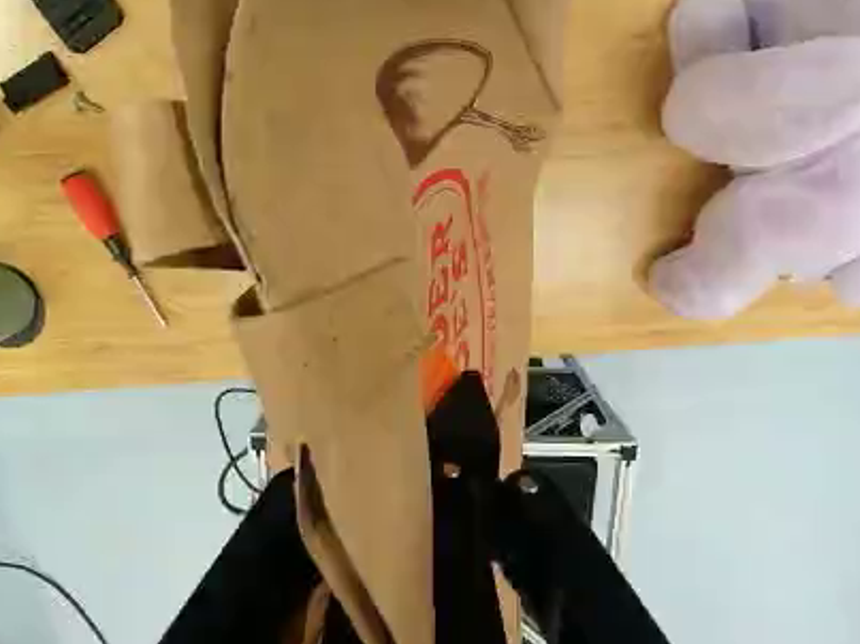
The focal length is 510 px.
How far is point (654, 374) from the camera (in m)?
1.250
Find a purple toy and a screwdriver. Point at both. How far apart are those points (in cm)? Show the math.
Purple toy: at (807, 75), depth ≈ 30.7 cm
Screwdriver: at (86, 195), depth ≈ 47.9 cm
Difference across the image ≈ 54.9 cm
Depth difference = 47.9 - 30.7 = 17.2 cm
Straight-line distance = √(difference across the image² + depth difference²) = √(54.9² + 17.2²) = 57.5 cm
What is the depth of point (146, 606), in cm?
147.8
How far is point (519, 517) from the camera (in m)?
0.118
